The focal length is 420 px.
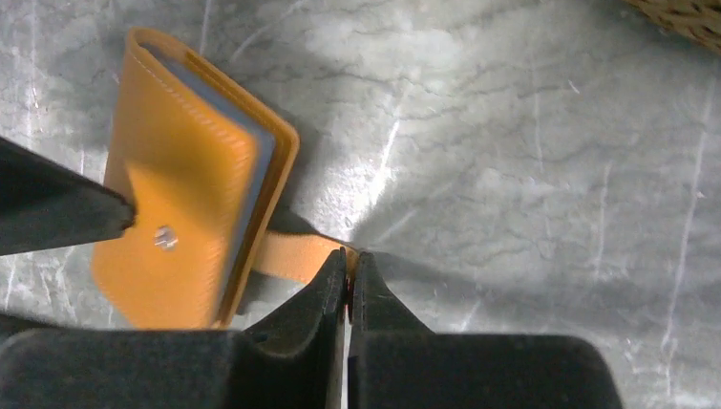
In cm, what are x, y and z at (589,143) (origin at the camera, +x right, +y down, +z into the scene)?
(6.7, -1.8, 11.9)

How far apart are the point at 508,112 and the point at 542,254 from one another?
0.048 meters

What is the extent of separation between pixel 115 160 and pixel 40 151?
0.077 m

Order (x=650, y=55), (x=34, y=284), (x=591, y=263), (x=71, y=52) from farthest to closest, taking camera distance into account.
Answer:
1. (x=34, y=284)
2. (x=71, y=52)
3. (x=591, y=263)
4. (x=650, y=55)

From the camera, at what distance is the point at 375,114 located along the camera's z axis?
13.7 cm

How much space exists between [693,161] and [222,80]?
14.3 cm

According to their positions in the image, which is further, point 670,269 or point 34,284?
point 34,284

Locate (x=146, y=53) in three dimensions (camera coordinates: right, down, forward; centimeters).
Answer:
(-6.7, -4.7, 13.0)

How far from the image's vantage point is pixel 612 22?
0.108 meters

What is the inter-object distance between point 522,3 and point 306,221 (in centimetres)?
10.1

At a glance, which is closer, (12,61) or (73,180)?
(73,180)

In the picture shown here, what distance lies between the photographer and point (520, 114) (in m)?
0.123

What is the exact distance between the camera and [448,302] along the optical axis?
0.152 metres

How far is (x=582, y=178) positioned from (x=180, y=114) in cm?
12.1

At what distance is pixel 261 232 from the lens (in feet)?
0.464

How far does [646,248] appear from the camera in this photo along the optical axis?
12.4 centimetres

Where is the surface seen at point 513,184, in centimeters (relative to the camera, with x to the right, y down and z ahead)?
(4.9, -0.6, 13.0)

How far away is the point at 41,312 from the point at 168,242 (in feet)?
0.530

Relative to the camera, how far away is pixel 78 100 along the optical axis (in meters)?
0.175

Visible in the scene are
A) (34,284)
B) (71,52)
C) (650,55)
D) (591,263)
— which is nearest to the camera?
(650,55)

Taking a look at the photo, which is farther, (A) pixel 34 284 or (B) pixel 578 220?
(A) pixel 34 284

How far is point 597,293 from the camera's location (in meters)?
0.133

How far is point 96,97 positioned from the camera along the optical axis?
171mm
